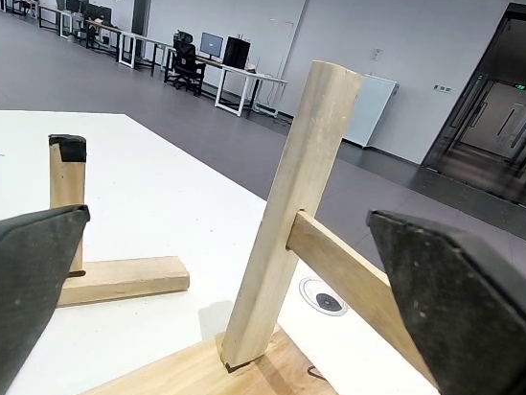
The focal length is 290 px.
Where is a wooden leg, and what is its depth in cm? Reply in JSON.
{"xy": [332, 87], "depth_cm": 17.0}
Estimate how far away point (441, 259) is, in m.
0.063
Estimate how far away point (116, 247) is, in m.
0.321
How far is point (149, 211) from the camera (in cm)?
40.5
